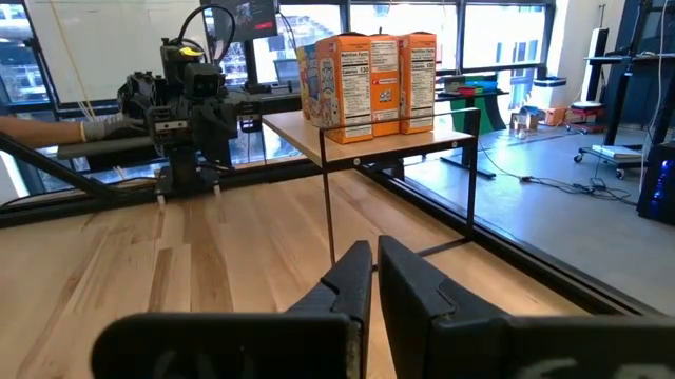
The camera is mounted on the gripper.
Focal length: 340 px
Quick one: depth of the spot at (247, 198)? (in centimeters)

67.3

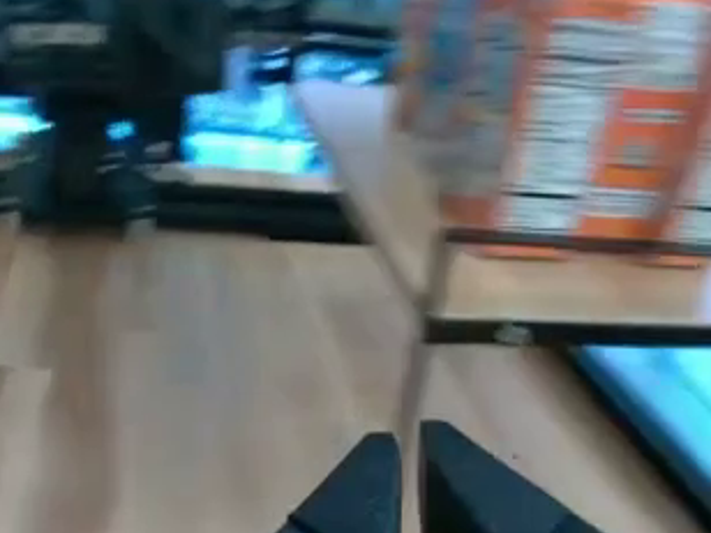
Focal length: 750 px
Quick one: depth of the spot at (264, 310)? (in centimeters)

57.6

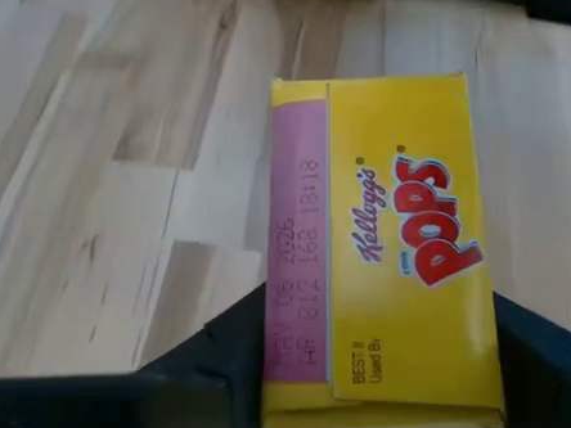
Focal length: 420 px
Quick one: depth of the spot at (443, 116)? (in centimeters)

8.2

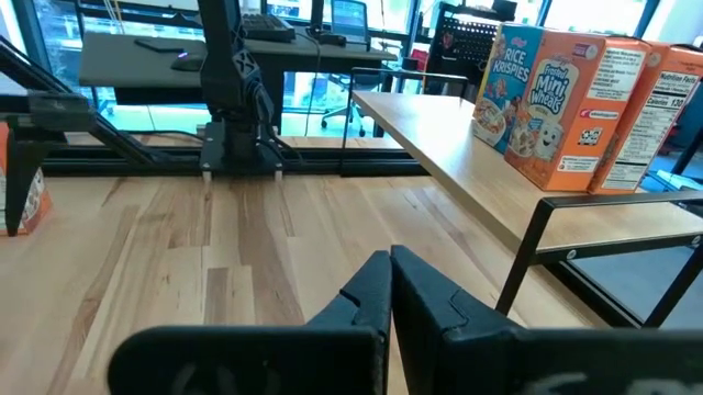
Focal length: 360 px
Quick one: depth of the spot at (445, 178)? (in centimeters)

30.9

